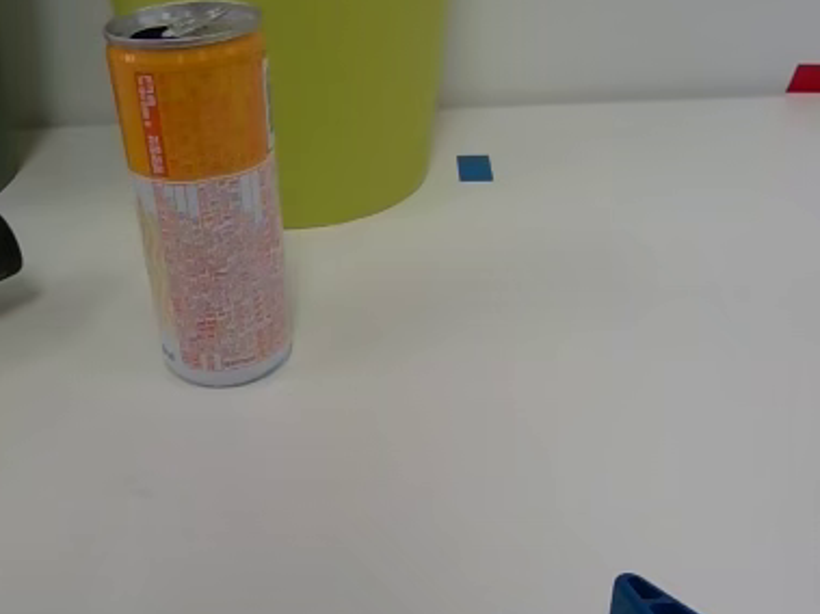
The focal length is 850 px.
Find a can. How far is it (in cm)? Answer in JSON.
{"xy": [193, 104], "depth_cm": 26.4}
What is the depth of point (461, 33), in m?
0.55
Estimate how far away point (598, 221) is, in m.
0.43
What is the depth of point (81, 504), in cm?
28.5
